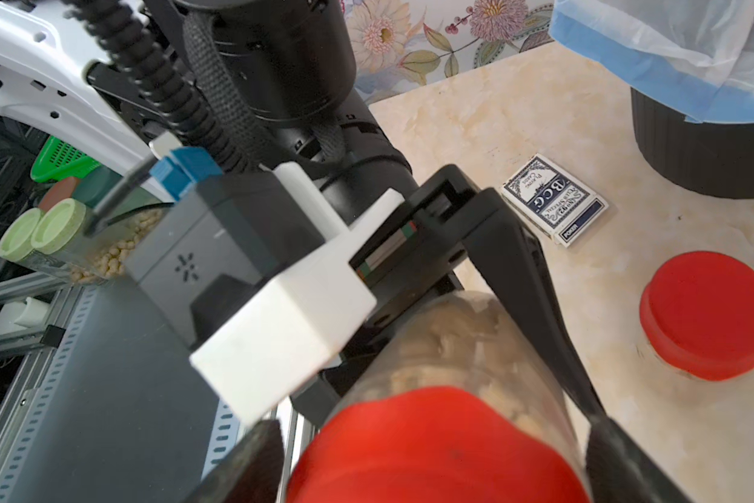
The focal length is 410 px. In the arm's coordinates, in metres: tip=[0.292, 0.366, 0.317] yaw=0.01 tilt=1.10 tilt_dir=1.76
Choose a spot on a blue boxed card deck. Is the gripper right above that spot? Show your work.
Blue boxed card deck: at (555, 199)
Spot straight below the gripper: (434, 448)
Offset right in the image ≈ 0.044 m
Offset up in the image ≈ 0.262 m
Image right, in the arm's axes = (cos(yaw), sin(yaw)) = (cos(0.01), sin(0.01)) = (1.000, 0.010)
Image up, in the arm's axes = (-sin(yaw), cos(yaw)) = (-0.010, 1.000)
Move = offset right × image right + offset up × image up = 0.044 × (1.000, 0.010) + 0.262 × (-0.010, 1.000) = (0.041, 0.262) m
New position = tip + move = (0.292, 0.366) + (0.041, 0.262) = (0.333, 0.628) m
Distance to move = √(0.041² + 0.262²) = 0.265 m
Lined up (within 0.02 m)? 0.265 ≥ 0.02, so no
